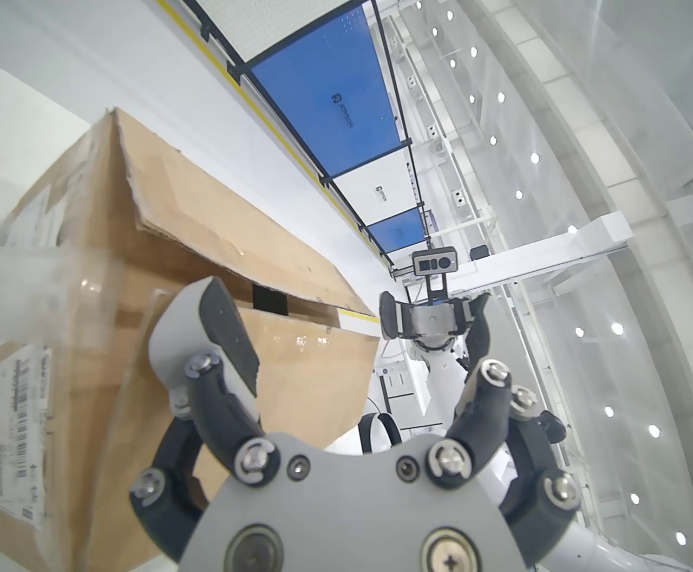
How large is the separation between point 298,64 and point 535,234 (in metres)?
9.014

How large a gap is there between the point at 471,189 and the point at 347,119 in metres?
8.017

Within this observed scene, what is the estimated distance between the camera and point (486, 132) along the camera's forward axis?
882.9 cm

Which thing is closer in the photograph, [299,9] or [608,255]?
[299,9]

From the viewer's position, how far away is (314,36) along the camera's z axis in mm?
1805

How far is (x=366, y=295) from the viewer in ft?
12.895

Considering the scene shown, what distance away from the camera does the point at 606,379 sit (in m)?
7.357

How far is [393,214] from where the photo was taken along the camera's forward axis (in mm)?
4275

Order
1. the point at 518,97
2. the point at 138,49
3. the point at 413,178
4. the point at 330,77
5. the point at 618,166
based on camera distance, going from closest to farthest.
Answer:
the point at 138,49 < the point at 330,77 < the point at 413,178 < the point at 618,166 < the point at 518,97

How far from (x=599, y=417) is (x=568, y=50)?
1115.1cm

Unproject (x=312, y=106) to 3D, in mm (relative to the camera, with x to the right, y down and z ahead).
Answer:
(-382, -1641, 2325)

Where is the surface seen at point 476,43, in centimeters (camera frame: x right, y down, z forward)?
(409.2, -815.8, 811.0)

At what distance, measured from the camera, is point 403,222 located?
4.568 m

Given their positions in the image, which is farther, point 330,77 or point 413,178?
point 413,178

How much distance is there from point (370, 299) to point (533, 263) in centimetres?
575.8

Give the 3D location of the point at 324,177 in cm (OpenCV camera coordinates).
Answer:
(-35.4, -133.3, 317.6)

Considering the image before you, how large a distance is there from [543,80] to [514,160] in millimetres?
2348

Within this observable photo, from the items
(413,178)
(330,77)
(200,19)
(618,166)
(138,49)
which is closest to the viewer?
(138,49)

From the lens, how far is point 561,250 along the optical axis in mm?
6940

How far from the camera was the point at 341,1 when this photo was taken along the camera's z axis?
1627mm

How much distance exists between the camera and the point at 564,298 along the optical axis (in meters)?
8.447

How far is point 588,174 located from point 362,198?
7.443m
